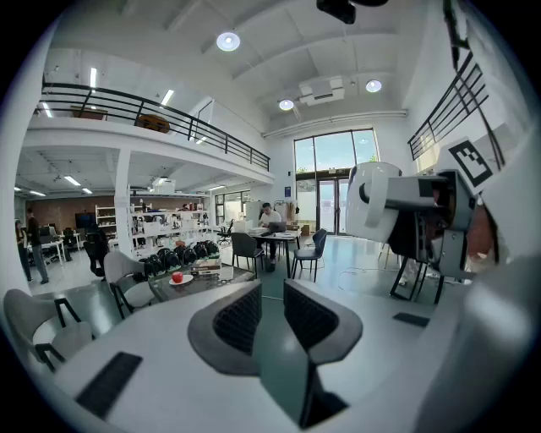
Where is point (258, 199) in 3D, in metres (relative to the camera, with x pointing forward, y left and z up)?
(6.286, 0.590, 0.847)

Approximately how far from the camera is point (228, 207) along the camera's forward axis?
7739 millimetres

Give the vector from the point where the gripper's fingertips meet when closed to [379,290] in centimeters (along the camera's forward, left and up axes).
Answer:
(122.9, -156.1, -101.1)

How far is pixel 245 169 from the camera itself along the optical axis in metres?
4.30

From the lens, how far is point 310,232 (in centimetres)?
536.0

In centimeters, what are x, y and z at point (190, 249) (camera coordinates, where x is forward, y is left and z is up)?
(236.6, 164.8, -68.3)

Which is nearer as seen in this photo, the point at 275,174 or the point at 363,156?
the point at 363,156

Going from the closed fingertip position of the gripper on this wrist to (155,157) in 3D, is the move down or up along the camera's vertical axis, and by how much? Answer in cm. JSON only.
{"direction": "up", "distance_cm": 134.4}

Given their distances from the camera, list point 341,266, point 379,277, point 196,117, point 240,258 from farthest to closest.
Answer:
point 196,117 > point 240,258 > point 341,266 > point 379,277

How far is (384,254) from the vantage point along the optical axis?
2.53 metres

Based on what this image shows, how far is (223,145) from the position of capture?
3780 mm

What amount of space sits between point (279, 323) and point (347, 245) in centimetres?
334.2

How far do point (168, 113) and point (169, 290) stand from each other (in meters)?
4.14

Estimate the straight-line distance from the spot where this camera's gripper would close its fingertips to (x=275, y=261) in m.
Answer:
2.81

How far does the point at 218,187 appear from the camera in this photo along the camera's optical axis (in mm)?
5692

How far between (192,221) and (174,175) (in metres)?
2.33

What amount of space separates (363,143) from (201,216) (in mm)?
6408

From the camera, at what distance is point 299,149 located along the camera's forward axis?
542.3 cm

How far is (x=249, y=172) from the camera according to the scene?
4510 millimetres

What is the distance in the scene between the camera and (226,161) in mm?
3537

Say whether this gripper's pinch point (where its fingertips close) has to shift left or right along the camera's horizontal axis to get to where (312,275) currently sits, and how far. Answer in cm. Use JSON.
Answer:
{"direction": "right", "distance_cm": 73.0}

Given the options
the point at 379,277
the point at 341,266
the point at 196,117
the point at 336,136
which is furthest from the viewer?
the point at 336,136

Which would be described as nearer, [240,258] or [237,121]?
[240,258]

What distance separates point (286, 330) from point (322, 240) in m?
1.31

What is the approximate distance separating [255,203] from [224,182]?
6.125 ft

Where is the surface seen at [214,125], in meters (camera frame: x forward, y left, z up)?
(3.543, 1.858, 3.024)

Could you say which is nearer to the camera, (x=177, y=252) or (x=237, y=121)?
(x=177, y=252)
